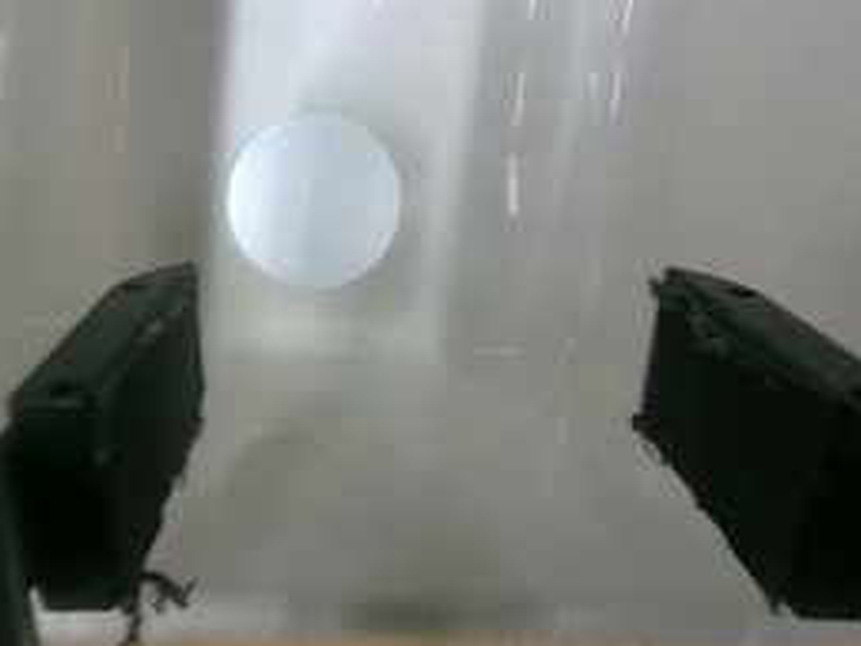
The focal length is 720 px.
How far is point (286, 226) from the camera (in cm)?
16.7
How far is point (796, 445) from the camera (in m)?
0.074
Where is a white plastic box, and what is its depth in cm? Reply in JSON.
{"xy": [726, 101], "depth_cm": 21.5}
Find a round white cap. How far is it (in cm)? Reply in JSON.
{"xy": [312, 200], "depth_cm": 16.7}
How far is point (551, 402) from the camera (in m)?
0.237
